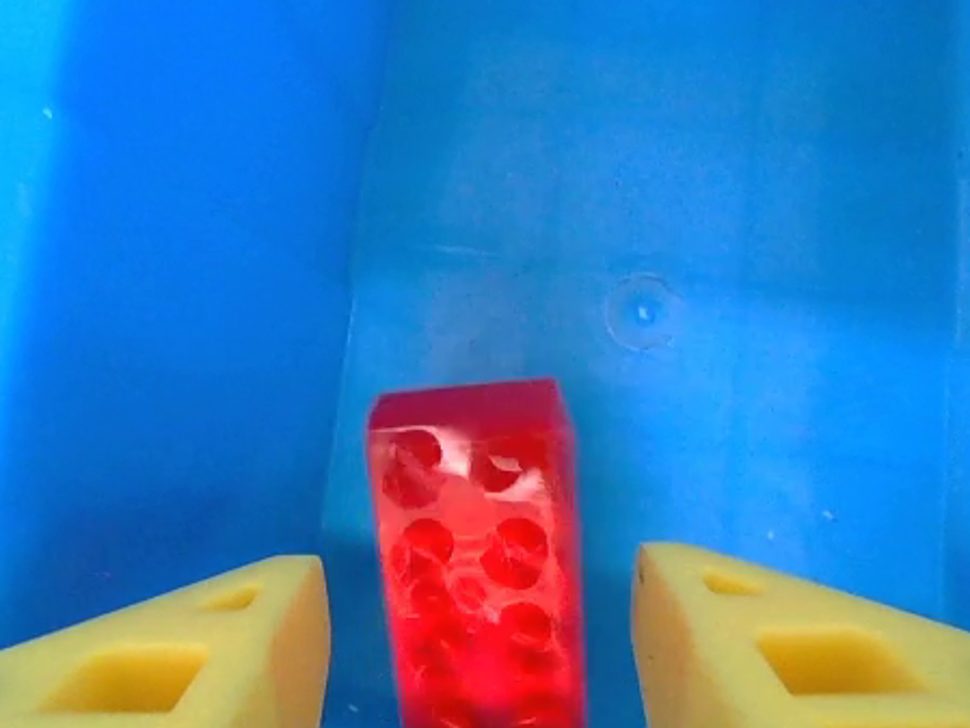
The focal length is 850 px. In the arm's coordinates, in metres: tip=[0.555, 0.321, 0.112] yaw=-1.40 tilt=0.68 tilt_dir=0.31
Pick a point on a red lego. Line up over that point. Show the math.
Red lego: pixel (474, 478)
Where the gripper would land: (506, 554)
Error right in the image ~ -0.004 m
Error up in the image ~ 0.012 m
Image right, in the arm's axes = (cos(yaw), sin(yaw)) = (cos(-1.40), sin(-1.40)) = (0.170, -0.985)
Image up, in the arm's axes = (-sin(yaw), cos(yaw)) = (0.985, 0.170)
Move = error right * image right + error up * image up = -0.004 * (0.170, -0.985) + 0.012 * (0.985, 0.170) = (0.011, 0.006) m
Target = tip + move = (0.555, 0.321) + (0.011, 0.006) = (0.566, 0.327) m
Distance to move = sqrt(0.011**2 + 0.006**2) = 0.013 m
Lined up before moving (within 0.02 m)? 0.013 < 0.02, so yes
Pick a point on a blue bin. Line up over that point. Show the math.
Blue bin: pixel (234, 96)
Where the gripper would land: (506, 554)
Error right in the image ~ -0.034 m
Error up in the image ~ 0.065 m
Image right, in the arm's axes = (cos(yaw), sin(yaw)) = (cos(-1.40), sin(-1.40)) = (0.170, -0.985)
Image up, in the arm's axes = (-sin(yaw), cos(yaw)) = (0.985, 0.170)
Move = error right * image right + error up * image up = -0.034 * (0.170, -0.985) + 0.065 * (0.985, 0.170) = (0.058, 0.045) m
Target = tip + move = (0.555, 0.321) + (0.058, 0.045) = (0.613, 0.366) m
Distance to move = sqrt(0.058**2 + 0.045**2) = 0.073 m
Lined up before moving (within 0.02 m)? 0.073 >= 0.02, so no
